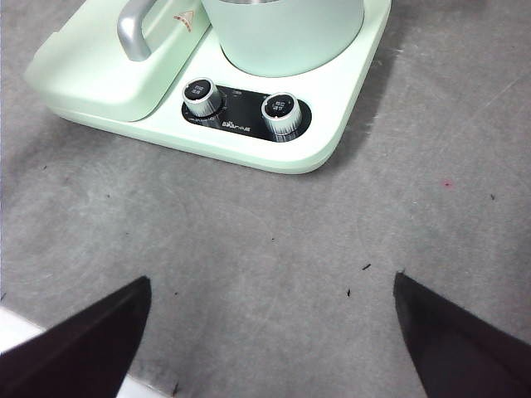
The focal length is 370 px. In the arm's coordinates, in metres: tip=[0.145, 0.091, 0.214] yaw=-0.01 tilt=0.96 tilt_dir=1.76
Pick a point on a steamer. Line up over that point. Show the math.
Steamer: at (282, 34)
Where the gripper would land: (343, 371)
Gap right in the image ≈ -0.015 m
Gap up in the image ≈ 0.253 m
Image right, in the arm's axes = (cos(yaw), sin(yaw)) = (cos(-0.01), sin(-0.01)) = (1.000, -0.010)
Image up, in the arm's axes = (-sin(yaw), cos(yaw)) = (0.010, 1.000)
Move = gap right × image right + gap up × image up = -0.015 × (1.000, -0.010) + 0.253 × (0.010, 1.000) = (-0.012, 0.253) m
New position = tip + move = (0.145, 0.091) + (-0.012, 0.253) = (0.133, 0.344) m
Length of the move = √((-0.012)² + 0.253²) = 0.253 m
Lined up to begin with (within 0.02 m)? 0.253 ≥ 0.02, so no
